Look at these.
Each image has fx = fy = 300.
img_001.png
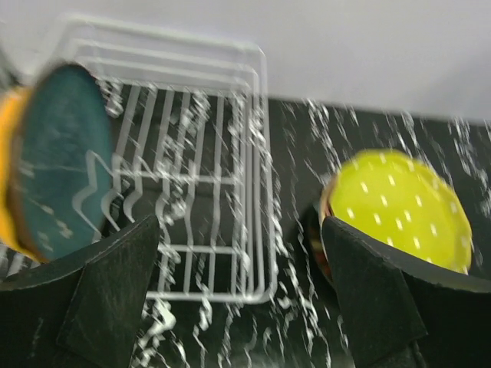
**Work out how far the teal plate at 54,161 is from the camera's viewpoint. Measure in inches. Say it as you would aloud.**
Twelve inches

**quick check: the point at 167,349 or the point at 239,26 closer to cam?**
The point at 167,349

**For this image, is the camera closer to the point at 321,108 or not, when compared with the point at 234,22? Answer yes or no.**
No

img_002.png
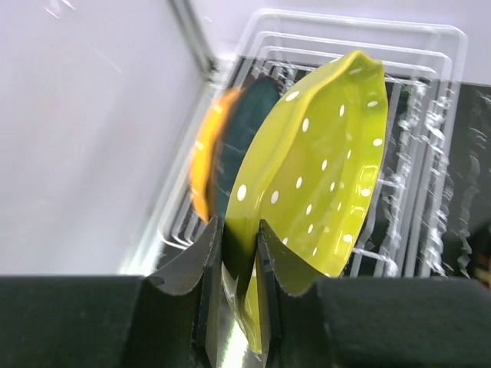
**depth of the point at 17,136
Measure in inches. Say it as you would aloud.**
Twelve inches

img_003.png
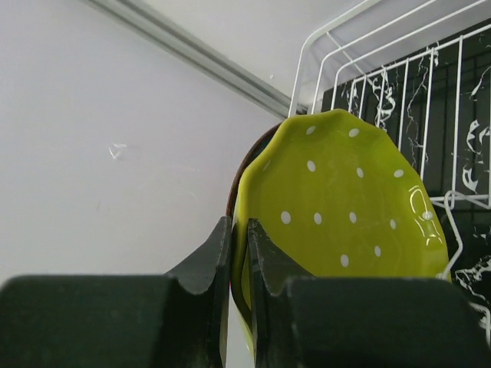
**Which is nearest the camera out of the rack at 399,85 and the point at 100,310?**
The point at 100,310

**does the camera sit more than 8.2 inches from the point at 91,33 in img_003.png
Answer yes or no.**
Yes

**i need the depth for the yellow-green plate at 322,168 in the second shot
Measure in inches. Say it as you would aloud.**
Nine inches

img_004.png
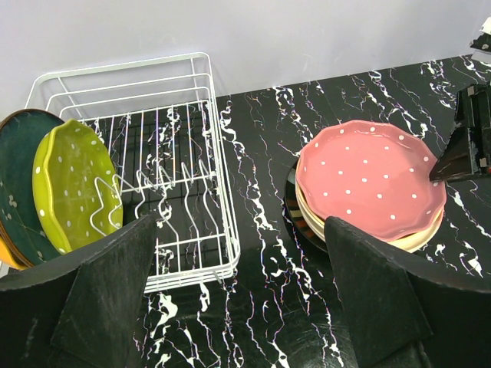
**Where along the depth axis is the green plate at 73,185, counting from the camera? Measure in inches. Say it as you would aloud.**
Fifteen inches

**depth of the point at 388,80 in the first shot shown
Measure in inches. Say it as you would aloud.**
Twenty-three inches

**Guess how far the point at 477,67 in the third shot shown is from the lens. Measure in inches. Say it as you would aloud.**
Thirteen inches

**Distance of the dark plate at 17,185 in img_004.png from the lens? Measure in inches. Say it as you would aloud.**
Thirteen inches

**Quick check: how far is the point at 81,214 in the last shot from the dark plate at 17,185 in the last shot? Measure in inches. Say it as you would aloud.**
Three inches

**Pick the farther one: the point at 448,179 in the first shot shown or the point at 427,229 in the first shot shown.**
The point at 448,179 in the first shot shown

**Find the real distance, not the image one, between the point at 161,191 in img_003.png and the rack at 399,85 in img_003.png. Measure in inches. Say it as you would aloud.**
Fourteen inches

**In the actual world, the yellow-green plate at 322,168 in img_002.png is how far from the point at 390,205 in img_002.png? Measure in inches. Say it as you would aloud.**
Eleven inches

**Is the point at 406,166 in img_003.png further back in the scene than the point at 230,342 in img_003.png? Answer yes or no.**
No

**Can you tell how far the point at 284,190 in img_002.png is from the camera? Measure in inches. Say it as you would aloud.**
Seven inches

